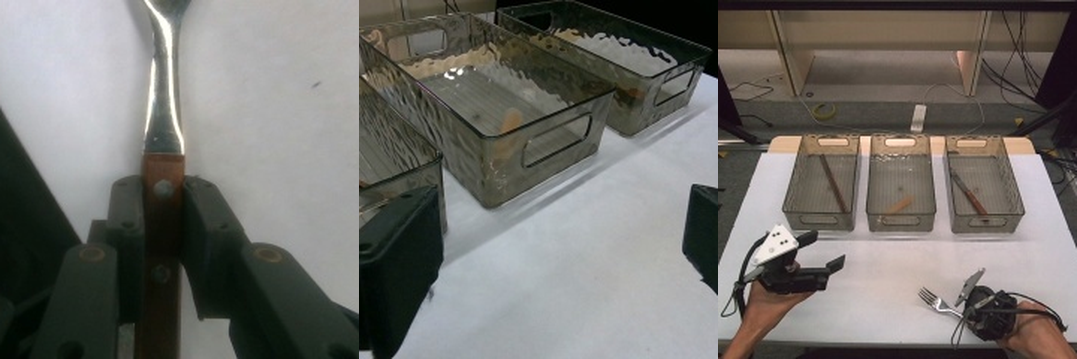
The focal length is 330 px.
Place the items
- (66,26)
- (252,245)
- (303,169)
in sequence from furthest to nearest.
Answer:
(303,169)
(66,26)
(252,245)

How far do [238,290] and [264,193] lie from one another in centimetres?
5.5

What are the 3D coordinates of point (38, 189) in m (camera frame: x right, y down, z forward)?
(-0.066, 0.005, 0.143)

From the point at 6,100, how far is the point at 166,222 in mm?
68

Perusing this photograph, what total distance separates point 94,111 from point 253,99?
0.06 m

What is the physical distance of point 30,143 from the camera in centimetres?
10.5

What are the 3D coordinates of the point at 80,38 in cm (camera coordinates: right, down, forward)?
(-3.3, -4.7, 10.4)

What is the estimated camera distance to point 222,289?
0.251 feet

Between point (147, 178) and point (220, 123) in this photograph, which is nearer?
point (147, 178)

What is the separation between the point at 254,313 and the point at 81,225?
0.07 metres

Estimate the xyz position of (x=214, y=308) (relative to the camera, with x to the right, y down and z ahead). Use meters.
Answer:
(0.008, 0.030, 0.078)

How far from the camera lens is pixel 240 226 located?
0.08m

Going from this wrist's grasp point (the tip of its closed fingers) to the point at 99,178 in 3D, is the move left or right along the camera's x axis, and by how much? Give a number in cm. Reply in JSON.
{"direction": "left", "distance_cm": 2.0}

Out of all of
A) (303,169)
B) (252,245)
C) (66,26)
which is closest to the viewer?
(252,245)

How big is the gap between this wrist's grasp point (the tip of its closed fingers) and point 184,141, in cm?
2.4

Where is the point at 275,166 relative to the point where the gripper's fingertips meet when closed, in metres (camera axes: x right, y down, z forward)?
(0.041, -0.013, 0.009)

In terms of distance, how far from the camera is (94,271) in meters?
0.06

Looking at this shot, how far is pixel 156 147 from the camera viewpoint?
91 mm

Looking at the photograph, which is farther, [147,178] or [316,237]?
[316,237]

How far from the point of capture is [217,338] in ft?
0.41

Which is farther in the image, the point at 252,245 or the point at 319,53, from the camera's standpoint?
the point at 319,53

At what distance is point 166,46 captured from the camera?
0.10 m

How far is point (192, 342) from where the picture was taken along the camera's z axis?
0.403ft

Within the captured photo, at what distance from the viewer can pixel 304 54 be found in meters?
0.12

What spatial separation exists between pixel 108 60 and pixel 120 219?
0.195 ft

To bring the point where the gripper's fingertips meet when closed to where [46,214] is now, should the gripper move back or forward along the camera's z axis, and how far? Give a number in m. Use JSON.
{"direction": "forward", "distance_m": 0.036}

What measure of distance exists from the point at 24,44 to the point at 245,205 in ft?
0.31
